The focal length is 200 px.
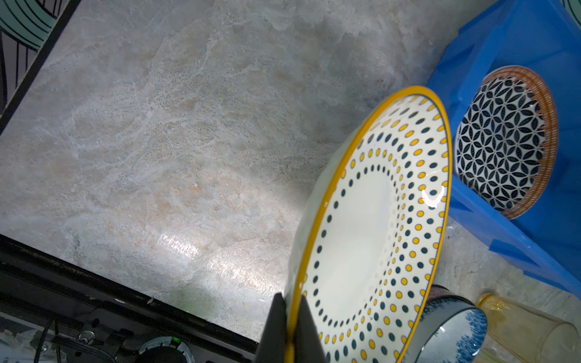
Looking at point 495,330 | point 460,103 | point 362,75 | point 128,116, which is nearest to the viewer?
point 460,103

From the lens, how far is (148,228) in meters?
0.25

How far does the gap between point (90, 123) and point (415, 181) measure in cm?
35.0

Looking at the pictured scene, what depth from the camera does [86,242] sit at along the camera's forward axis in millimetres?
238

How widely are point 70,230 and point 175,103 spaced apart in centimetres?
18.2

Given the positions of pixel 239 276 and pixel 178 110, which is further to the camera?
pixel 239 276

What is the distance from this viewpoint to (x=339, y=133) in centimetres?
29.3

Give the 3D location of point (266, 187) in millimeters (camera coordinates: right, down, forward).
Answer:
(-27, 1, 276)

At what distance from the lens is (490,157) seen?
1.061 ft

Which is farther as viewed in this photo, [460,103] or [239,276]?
[239,276]

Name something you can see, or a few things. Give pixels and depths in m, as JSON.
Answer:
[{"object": "dotted plate", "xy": [371, 226], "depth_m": 0.175}, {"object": "geometric-patterned plate", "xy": [503, 141], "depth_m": 0.326}, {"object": "blue plastic bin", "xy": [518, 38], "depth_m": 0.272}]

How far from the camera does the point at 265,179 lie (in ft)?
0.90

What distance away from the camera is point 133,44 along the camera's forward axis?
23.5 cm

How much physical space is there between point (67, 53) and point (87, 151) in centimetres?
10.1

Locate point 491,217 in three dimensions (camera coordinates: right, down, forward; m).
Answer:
(0.234, 0.033, 0.232)

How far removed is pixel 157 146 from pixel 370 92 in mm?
295

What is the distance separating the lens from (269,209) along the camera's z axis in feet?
0.91

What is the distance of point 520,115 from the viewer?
12.51 inches
